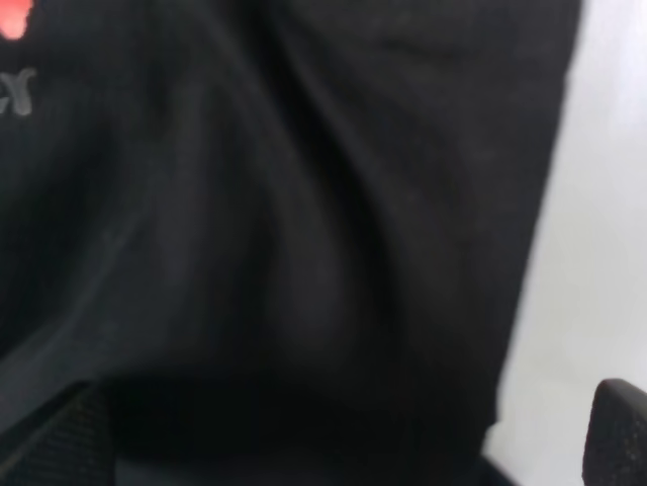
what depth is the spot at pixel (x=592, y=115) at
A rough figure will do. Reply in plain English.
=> 155 millimeters from the camera.
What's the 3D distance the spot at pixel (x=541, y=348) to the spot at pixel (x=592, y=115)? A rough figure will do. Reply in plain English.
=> Estimated: 65 millimeters.
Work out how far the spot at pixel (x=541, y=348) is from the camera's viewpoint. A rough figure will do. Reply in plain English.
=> It's roughly 175 millimeters from the lens.
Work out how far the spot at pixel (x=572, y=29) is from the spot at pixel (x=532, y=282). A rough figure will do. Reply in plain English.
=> Around 65 millimeters.
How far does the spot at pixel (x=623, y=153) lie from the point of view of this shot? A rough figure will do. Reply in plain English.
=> Roughly 157 millimeters.
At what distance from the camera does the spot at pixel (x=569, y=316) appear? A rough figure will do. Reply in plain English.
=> Depth: 171 millimeters.
